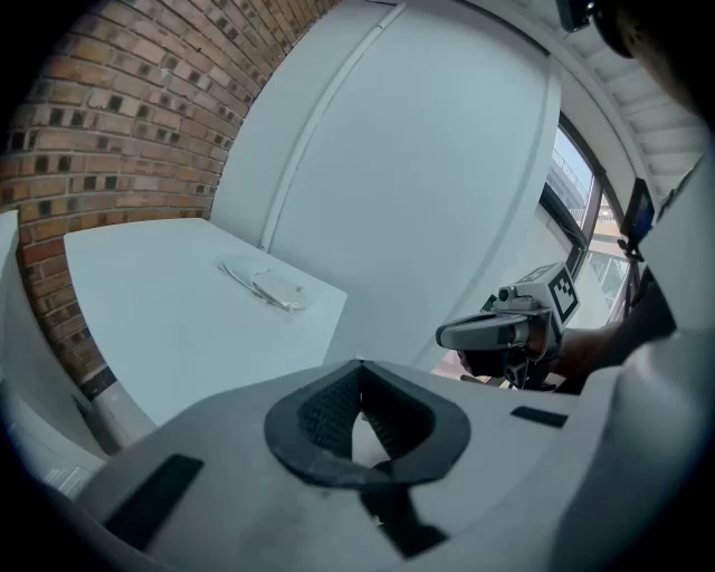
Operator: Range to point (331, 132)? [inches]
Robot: 21.7 inches
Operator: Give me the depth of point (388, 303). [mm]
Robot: 731 millimetres
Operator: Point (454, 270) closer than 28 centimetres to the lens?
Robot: No
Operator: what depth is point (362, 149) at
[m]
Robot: 0.565 metres
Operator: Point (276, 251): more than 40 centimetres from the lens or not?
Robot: Yes
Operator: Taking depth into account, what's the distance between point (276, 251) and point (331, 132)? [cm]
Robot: 56.8 centimetres
